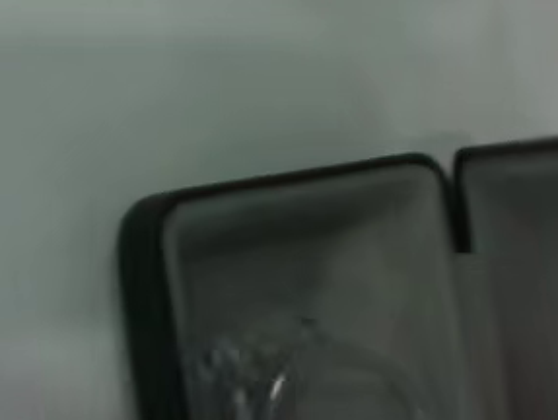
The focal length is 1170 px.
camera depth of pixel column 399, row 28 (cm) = 22.8
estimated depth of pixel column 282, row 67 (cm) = 21.2
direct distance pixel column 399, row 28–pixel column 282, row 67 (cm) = 2.9
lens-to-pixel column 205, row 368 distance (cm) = 19.8
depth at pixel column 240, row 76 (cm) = 20.7
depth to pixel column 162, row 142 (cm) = 19.8
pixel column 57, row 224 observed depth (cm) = 18.8
